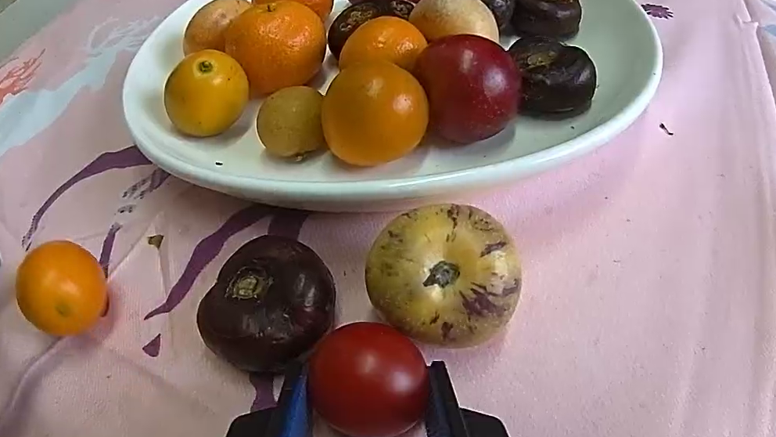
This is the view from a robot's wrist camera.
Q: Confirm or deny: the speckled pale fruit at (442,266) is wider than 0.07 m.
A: no
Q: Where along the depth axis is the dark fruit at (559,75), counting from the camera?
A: ~16.5 cm
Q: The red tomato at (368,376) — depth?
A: ~10.9 cm
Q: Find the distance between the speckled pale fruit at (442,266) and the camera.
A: ~11.6 cm
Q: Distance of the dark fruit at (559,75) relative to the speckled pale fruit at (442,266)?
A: ~10.2 cm
